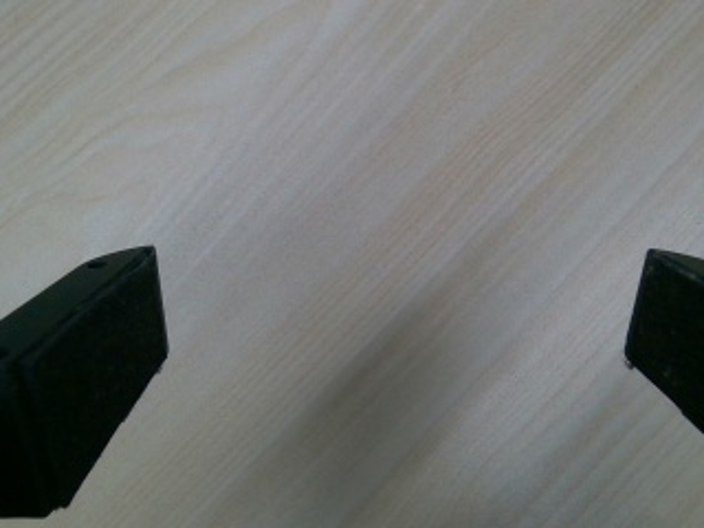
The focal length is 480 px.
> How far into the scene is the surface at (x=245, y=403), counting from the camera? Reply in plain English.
Around 154 mm.
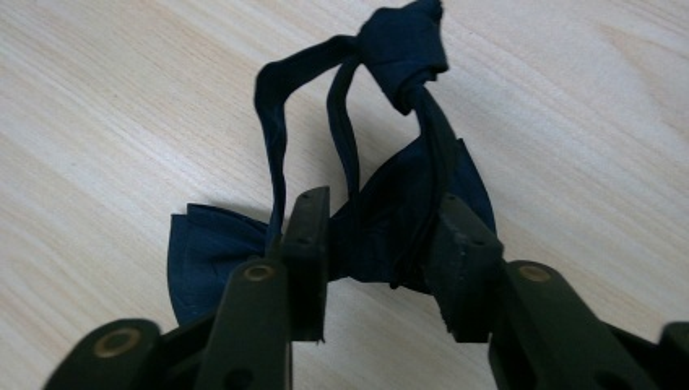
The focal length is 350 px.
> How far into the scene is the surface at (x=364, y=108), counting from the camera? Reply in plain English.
Around 127 mm.
